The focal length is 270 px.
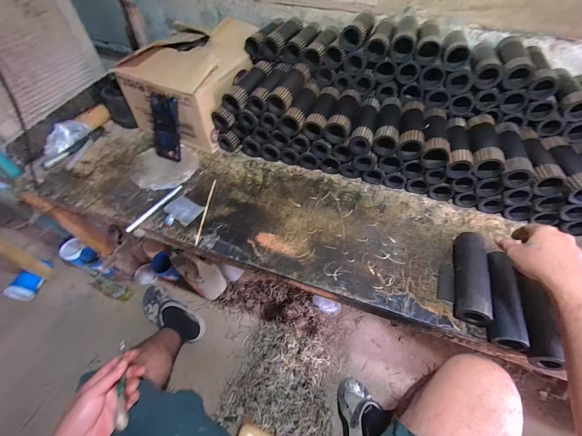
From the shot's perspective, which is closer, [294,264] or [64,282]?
[294,264]

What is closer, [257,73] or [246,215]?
[246,215]

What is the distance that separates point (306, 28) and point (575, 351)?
0.899 metres

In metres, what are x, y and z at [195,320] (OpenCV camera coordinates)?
(-0.334, 0.358, 0.923)

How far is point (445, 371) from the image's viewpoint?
41.1 centimetres

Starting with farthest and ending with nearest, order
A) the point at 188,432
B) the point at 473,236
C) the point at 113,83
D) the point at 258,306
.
the point at 258,306
the point at 113,83
the point at 473,236
the point at 188,432

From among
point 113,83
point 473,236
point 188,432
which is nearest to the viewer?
point 188,432

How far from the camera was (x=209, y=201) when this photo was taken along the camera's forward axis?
0.651 meters

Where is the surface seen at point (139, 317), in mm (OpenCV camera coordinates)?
(-616, 404, 1076)

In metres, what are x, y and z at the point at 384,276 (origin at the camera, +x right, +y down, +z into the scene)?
(0.189, 0.120, 0.539)

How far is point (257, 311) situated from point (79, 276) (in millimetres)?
787

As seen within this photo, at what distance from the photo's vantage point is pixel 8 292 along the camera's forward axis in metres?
0.971

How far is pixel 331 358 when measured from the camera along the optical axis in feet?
2.918

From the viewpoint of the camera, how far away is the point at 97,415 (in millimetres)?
418

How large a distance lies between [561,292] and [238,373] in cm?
86.8

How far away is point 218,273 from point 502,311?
813 millimetres

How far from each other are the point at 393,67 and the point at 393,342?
0.867 meters

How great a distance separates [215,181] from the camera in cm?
69.5

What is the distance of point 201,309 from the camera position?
1.002 m

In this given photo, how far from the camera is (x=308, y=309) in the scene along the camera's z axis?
0.988 m

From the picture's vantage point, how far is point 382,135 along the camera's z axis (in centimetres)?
59.8

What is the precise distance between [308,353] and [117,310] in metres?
0.748

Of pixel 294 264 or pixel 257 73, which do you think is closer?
pixel 294 264
